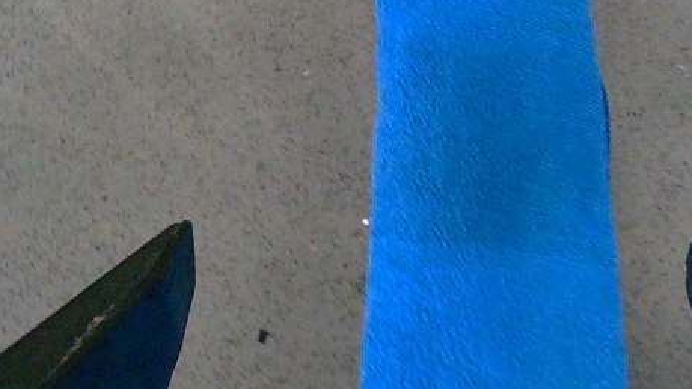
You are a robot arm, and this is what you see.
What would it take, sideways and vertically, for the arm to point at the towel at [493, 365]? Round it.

right by 3 cm / down by 11 cm

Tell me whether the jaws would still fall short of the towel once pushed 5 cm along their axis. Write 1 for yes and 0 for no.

1

